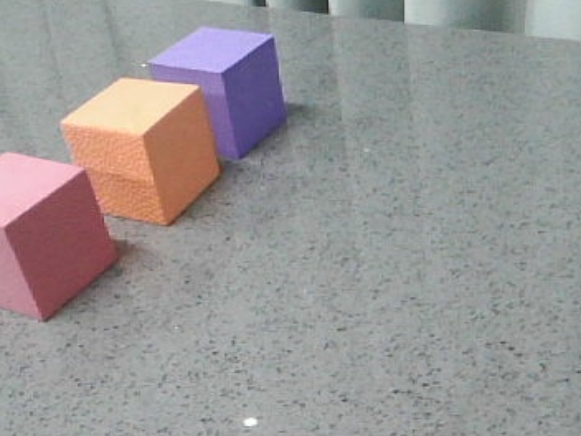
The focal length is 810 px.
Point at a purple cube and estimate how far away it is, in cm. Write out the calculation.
Position in the image: (233, 65)
Opposite edges: (192, 33), (274, 128)
Size in pixels = sqrt((274 - 192)^2 + (128 - 33)^2) = 125 px
True size: about 8.2 cm
Depth = focal length * true size / size in pixels = 810 * 8.2 / 125 = 53.1 cm
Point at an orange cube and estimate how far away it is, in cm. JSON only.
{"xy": [141, 136], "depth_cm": 44.8}
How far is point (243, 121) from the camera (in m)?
0.528
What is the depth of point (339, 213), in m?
0.472
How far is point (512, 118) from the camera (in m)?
0.532
